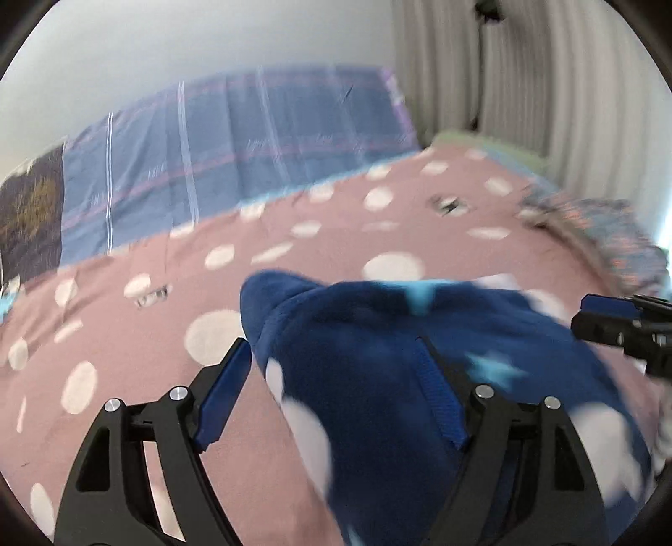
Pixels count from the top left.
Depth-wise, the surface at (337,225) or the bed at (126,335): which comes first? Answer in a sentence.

Checking the surface at (337,225) against the bed at (126,335), the one with less depth is the bed at (126,335).

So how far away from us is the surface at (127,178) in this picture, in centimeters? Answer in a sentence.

Along the camera's viewing axis, the surface at (127,178) is 60 cm out.

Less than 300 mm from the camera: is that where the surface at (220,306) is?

yes

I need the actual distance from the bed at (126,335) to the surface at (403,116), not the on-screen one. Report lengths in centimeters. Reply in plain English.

Straight-line distance, the bed at (126,335) to the surface at (403,116): 124 cm.

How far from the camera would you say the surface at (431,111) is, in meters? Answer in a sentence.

From the viewpoint of this photo, the surface at (431,111) is 1.12 m away.

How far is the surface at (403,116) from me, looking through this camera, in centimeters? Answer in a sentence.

From where the picture was taken, the surface at (403,116) is about 100 cm away.

